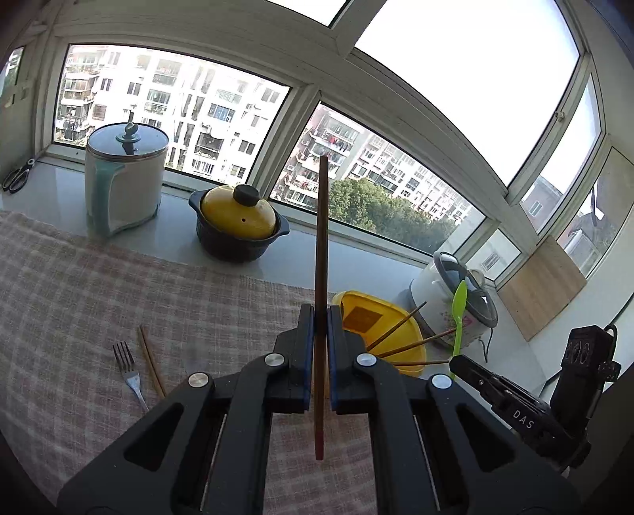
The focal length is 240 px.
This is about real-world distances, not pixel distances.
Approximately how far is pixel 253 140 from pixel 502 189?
927mm

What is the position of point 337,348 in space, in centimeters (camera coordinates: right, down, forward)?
(0.7, 3.7, 8.8)

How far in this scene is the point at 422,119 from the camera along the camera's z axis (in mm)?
475

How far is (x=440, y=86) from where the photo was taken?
484 mm

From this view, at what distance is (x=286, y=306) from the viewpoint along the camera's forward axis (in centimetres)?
42.6

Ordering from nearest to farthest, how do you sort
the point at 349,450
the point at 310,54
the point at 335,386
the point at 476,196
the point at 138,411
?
the point at 335,386 < the point at 138,411 < the point at 349,450 < the point at 310,54 < the point at 476,196

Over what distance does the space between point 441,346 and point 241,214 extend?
0.59 metres

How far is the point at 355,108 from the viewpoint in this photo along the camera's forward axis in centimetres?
45.7

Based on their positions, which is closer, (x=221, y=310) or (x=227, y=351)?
(x=227, y=351)

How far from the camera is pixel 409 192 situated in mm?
711

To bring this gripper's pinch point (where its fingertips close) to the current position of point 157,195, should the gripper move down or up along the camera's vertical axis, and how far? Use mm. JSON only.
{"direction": "up", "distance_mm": 139}

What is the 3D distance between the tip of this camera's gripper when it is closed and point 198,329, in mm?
260

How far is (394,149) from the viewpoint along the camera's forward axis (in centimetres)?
59.6

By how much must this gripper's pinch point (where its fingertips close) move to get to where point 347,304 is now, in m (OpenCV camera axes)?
(0.041, 0.041, 0.203)

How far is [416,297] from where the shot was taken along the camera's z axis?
0.60 meters

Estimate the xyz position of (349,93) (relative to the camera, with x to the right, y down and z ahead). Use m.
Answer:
(0.063, -0.319, 0.420)

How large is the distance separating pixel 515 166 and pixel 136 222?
123.8 centimetres

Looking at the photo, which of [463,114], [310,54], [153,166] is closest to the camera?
[153,166]

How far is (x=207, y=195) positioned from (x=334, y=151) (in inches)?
12.98

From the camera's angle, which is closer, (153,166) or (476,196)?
(153,166)

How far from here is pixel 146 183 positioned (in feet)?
1.08

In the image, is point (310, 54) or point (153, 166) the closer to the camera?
point (153, 166)

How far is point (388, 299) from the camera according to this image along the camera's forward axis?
612 millimetres

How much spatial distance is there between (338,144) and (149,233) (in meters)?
0.47

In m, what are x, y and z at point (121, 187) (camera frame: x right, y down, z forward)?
(-0.305, -0.097, 0.279)

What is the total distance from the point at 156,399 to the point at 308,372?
26.9 centimetres

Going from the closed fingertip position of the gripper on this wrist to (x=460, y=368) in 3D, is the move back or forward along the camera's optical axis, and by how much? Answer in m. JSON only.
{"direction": "forward", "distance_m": 0.044}
